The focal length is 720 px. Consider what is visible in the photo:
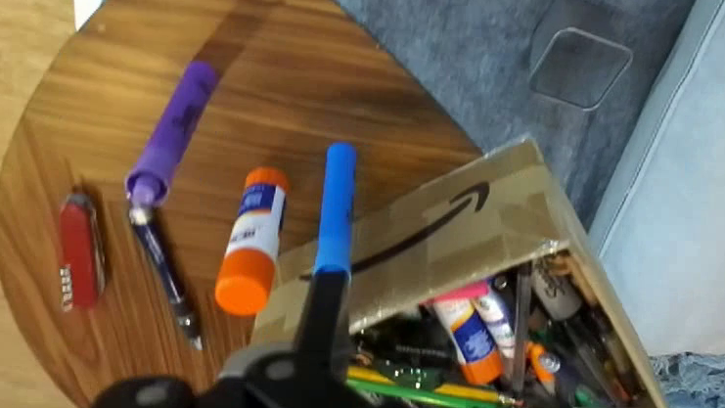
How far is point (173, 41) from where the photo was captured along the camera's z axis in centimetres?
38.3

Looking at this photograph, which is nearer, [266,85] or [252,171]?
[266,85]

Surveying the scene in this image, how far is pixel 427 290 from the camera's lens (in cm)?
36.2

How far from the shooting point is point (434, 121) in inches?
16.16

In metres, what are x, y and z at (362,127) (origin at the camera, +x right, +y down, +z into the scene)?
(0.000, -0.044, 0.413)

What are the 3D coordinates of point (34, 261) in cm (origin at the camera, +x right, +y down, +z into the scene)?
(-21.2, 3.8, 48.1)

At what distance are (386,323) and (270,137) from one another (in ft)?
0.448

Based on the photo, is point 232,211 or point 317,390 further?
point 232,211

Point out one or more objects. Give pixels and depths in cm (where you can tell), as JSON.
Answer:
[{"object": "red pocketknife", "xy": [82, 251], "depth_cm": 46.0}, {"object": "glue stick", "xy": [254, 237], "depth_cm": 37.5}, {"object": "purple marker", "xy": [173, 129], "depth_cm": 34.8}, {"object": "blue marker", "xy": [339, 202]}, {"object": "dark pen", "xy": [166, 271], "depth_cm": 47.9}]

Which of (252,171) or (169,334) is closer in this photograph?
(252,171)

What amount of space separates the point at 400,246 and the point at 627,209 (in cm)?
56.4

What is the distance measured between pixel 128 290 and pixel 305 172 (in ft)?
0.527

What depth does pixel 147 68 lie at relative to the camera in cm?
39.3

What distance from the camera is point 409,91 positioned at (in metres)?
0.398

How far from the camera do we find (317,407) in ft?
0.345

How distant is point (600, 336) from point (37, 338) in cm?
39.1

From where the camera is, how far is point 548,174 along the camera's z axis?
38.5cm

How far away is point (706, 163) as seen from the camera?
0.783 meters
